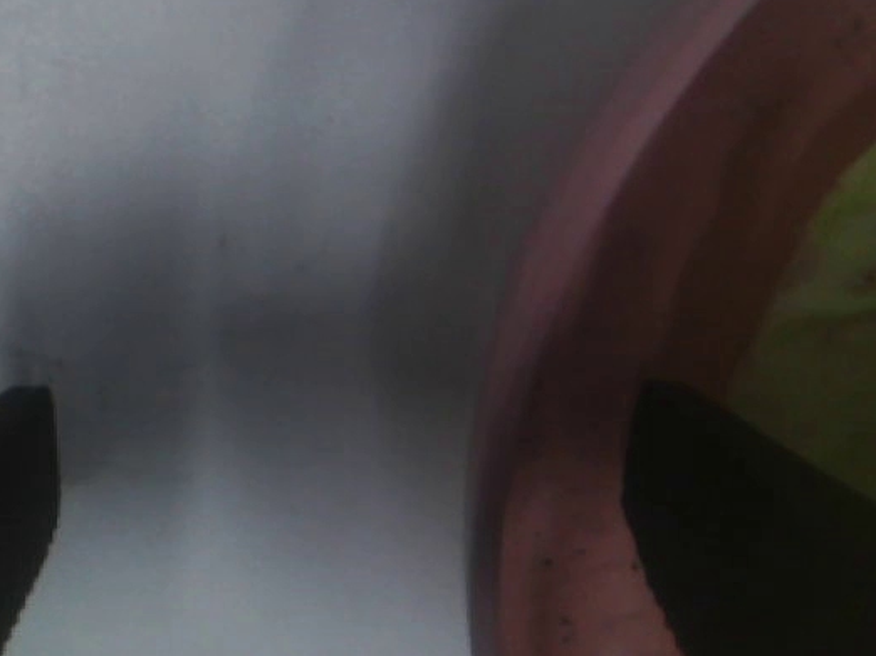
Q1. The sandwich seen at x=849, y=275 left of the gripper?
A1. nope

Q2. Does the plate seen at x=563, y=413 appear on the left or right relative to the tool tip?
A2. The plate seen at x=563, y=413? right.

